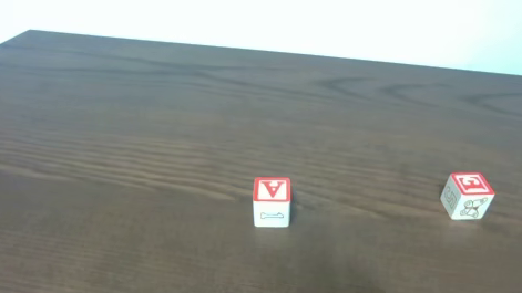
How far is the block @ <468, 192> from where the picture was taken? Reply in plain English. The block @ <468, 192> sits 30.8 cm from the camera.
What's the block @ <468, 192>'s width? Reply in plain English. The width across the block @ <468, 192> works out to 4.3 cm.
